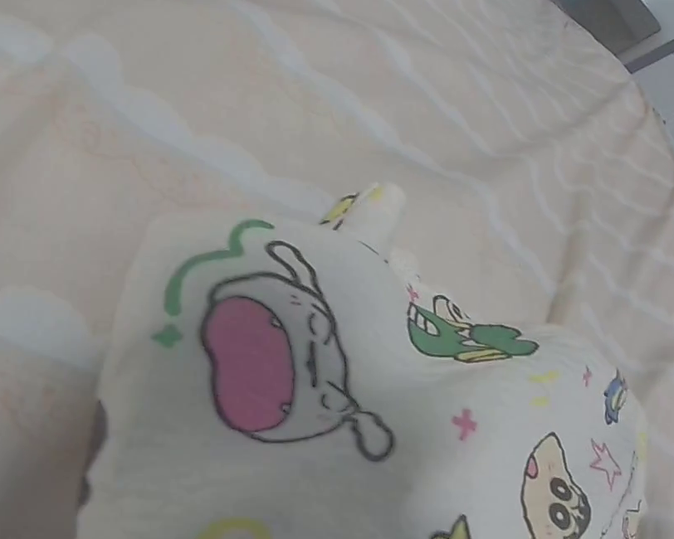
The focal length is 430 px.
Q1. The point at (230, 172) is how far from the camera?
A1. 13.9 centimetres.

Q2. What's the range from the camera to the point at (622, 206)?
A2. 50.1 centimetres.

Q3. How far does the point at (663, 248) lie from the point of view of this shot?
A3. 47.2 centimetres.

